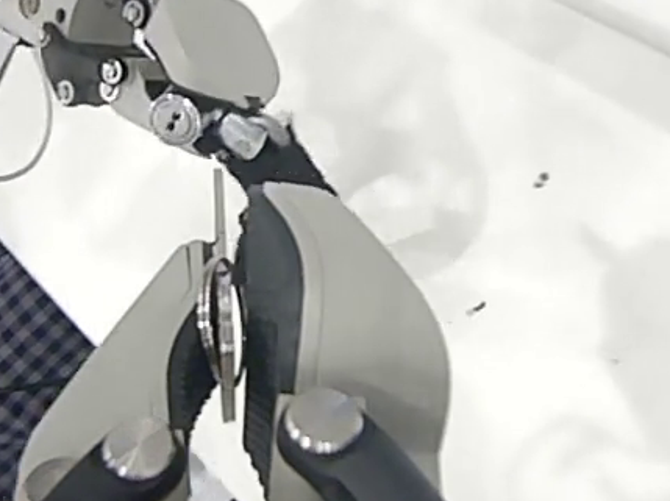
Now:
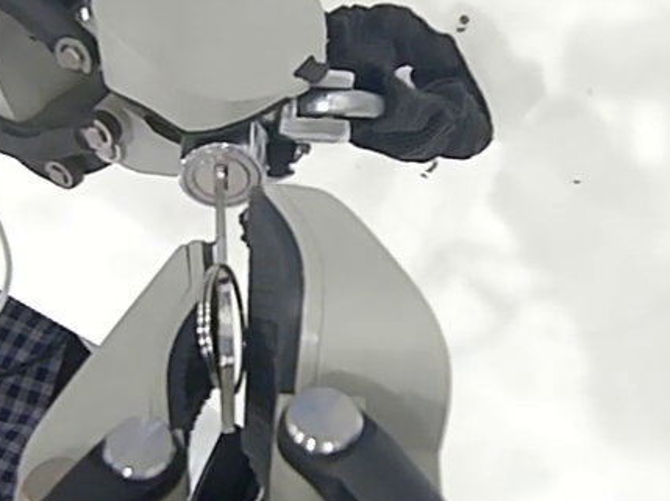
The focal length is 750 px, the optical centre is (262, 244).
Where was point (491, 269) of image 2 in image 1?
[511, 421]
